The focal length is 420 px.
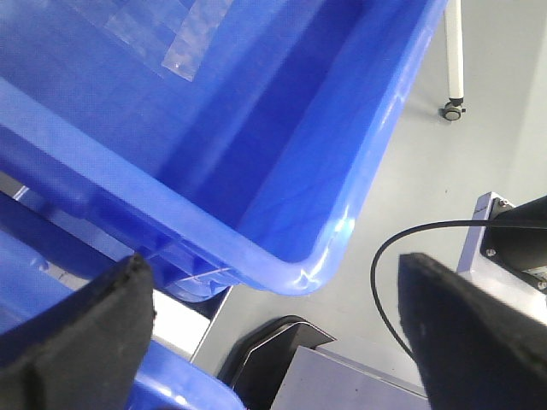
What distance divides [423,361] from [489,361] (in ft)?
0.089

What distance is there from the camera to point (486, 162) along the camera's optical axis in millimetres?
1671

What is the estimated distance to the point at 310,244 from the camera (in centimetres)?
20.6

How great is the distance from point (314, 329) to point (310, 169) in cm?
93.1

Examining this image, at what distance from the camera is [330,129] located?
0.309 metres

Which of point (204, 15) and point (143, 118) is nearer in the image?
point (143, 118)

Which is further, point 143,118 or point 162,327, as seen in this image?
point 143,118

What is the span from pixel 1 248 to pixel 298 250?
0.416ft

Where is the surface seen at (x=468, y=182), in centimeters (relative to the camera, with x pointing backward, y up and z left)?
(-160.7, 1.4, -74.1)

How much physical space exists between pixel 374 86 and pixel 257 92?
0.505ft

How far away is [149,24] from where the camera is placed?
383mm

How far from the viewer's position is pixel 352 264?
1324mm

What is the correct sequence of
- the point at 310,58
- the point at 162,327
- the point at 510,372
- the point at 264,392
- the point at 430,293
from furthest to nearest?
the point at 264,392, the point at 310,58, the point at 162,327, the point at 430,293, the point at 510,372

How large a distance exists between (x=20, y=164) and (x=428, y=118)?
166.1 centimetres

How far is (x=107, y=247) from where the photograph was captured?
30.8 cm

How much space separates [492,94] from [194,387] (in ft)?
6.469

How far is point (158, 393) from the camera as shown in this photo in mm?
158

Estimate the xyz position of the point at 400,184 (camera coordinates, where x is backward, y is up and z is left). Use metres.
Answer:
(-1.497, 0.007, -0.450)

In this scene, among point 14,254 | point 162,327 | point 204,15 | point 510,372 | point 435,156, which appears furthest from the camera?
point 435,156

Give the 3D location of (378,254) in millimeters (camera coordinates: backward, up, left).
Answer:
(-541, -88, -134)

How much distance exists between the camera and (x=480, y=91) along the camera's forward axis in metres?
1.797

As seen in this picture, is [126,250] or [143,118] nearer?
[126,250]

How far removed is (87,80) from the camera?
0.342 meters
